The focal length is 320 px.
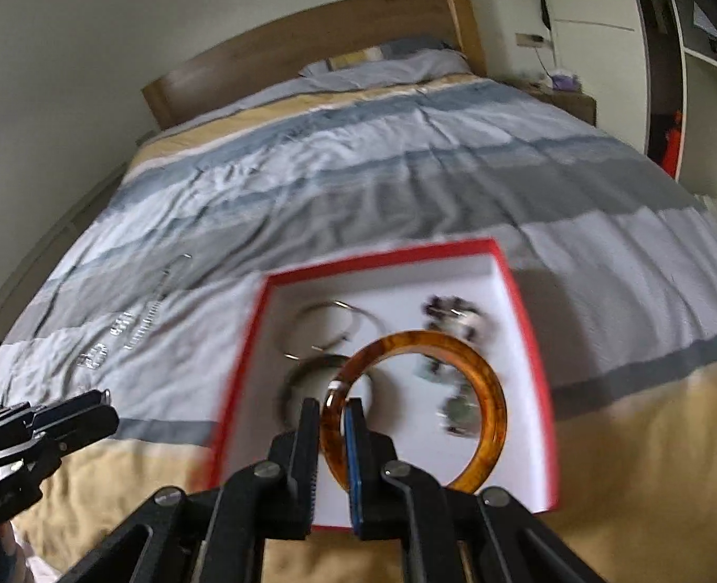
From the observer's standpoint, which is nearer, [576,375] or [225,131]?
[576,375]

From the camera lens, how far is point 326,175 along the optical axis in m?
0.53

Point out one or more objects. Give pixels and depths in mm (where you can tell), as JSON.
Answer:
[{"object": "bed", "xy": [389, 143], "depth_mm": 575}, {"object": "chain", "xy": [164, 295]}, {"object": "amber bangle", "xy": [484, 384]}]

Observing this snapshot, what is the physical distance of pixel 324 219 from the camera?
0.41 m

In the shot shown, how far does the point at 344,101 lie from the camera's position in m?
1.08

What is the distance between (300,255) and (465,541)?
0.33 meters

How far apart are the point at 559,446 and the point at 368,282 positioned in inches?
7.97

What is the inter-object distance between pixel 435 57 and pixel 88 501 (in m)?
1.67

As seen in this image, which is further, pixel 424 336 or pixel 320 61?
pixel 320 61

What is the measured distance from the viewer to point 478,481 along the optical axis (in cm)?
9.7

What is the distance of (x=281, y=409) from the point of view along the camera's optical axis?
22.4cm

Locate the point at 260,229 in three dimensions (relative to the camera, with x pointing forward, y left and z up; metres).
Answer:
(0.440, 0.137, 0.090)

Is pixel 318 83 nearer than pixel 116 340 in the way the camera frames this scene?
No

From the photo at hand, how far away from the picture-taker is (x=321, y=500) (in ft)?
0.56

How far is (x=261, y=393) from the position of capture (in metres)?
0.24

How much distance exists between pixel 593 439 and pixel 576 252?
7.14 inches

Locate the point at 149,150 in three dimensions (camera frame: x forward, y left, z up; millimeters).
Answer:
(1225, 994, 726)

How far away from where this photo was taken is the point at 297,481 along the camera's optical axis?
7.0cm
